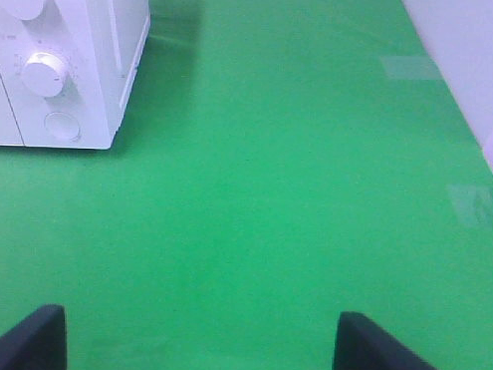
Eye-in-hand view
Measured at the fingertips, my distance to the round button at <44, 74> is 38.0 cm.
